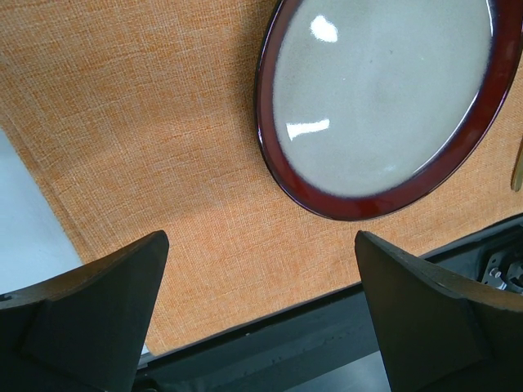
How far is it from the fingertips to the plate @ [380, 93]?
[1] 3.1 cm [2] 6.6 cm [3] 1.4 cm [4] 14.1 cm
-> [4] 14.1 cm
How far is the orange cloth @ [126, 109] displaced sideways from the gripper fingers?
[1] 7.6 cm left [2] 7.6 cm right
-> [1] 7.6 cm left
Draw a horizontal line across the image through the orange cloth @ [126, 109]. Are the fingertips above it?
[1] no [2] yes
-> [1] no
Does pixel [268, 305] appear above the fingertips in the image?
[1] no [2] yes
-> [1] no
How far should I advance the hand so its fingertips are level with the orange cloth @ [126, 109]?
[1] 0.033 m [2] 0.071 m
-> [2] 0.071 m
